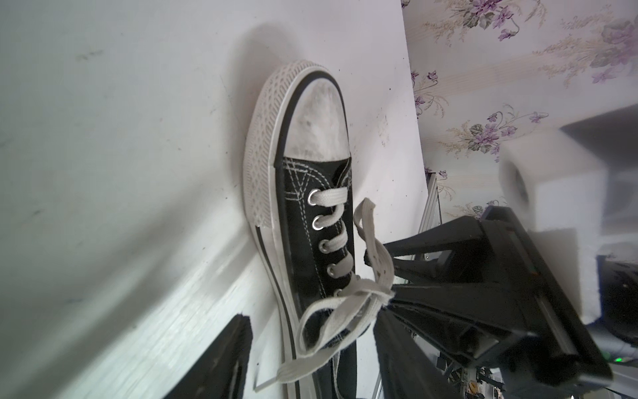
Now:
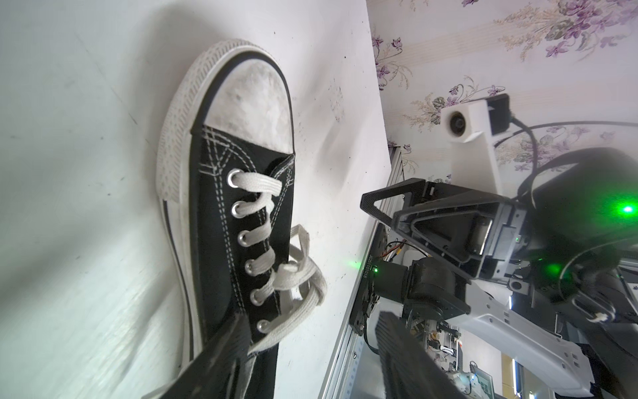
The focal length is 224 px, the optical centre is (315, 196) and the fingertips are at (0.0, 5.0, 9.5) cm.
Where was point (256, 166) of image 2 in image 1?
[329, 182]
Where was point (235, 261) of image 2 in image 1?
[318, 266]
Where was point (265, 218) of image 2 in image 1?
[342, 227]
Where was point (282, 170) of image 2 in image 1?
[346, 176]
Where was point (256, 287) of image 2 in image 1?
[338, 287]
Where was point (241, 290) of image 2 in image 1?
[325, 289]
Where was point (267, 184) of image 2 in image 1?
[340, 195]
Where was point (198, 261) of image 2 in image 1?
[293, 273]
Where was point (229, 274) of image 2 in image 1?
[315, 278]
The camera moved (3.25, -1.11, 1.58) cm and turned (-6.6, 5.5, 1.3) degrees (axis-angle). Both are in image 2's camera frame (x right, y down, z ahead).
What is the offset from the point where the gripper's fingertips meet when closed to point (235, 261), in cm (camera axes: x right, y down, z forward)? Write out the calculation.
Match in image 1: (318, 266)
Lens distortion: small
Without the rotation = (318, 266) rotated by (6.6, -5.5, -1.3) degrees = (298, 239)
Shift in x = 298 - 235 = 63 px
Pixels from centre = 298 - 315 = -17 px
Depth = (focal length × move right - pixels from centre × move ahead) / shift = (224 × 3.25 - (-17) × 1.58) / 63 = (728 - (-26.86)) / 63 = 754.86 / 63 = 12.0 cm
Right of the camera ≈ -4.3 cm
Down from the camera ≈ 3.2 cm
Offset = (right, down, depth) - fingertips = (-4.3, 3.2, 12.0) - (0.0, 5.0, 9.5) = (-4.3, -1.8, 2.5) cm
If I closed now, would that point be between the fingertips? no
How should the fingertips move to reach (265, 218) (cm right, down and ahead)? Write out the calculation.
Match in image 1: (342, 227)
Lens distortion: small
Without the rotation = (342, 227) rotated by (6.6, -5.5, -1.3) degrees = (321, 200)
Shift in x = 321 - 265 = 56 px
Pixels from centre = 321 - 315 = 6 px
Depth = (focal length × move right - pixels from centre × move ahead) / shift = (224 × 3.25 - 6 × 1.58) / 56 = (728 - 9.48) / 56 = 718.52 / 56 = 12.8 cm
Right of the camera = (x - centre x) × depth / focal length = (265 - 315) × 12.8 / 224 = -2.9 cm
Down from the camera = (y - centre y) × depth / focal length = (218 - 196) × 12.8 / 224 = 1.3 cm
Offset = (right, down, depth) - fingertips = (-2.9, 1.3, 12.8) - (0.0, 5.0, 9.5) = (-2.9, -3.7, 3.3) cm
If I closed now, would that point be between the fingertips? no
